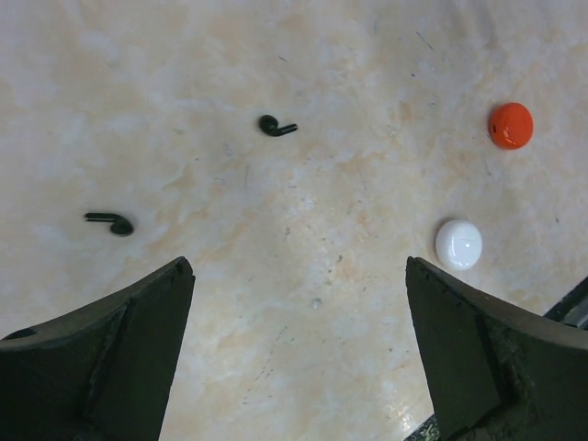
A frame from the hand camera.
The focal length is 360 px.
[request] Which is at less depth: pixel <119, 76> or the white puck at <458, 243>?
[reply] pixel <119, 76>
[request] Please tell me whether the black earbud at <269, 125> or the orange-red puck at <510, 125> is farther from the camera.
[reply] the orange-red puck
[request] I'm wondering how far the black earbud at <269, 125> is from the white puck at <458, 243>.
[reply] 20.6 centimetres
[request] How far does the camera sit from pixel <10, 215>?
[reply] 23.1 centimetres
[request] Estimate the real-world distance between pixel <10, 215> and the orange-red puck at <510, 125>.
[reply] 43.7 centimetres
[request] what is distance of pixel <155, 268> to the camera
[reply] 26.2 centimetres
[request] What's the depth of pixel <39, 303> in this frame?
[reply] 23.6 centimetres
